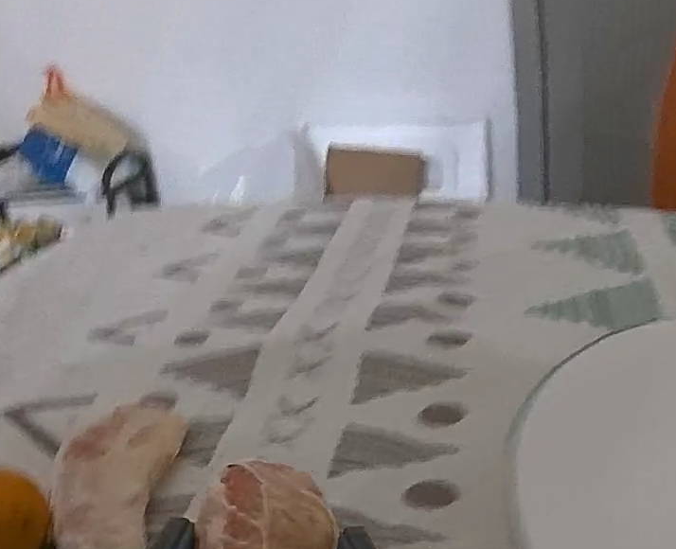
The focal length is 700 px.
**distance camera the white plate located at (609, 446)**
approx. 22.2 cm

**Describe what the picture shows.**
A gripper reaches for a peeled citrus fruit on a patterned tablecloth, with another peeled piece and an orange object to the left and a white plate to the right.

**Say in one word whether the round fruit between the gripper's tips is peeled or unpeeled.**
peeled

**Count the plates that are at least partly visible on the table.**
one

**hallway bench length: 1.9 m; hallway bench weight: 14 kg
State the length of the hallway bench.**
1.9 m

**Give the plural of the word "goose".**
geese

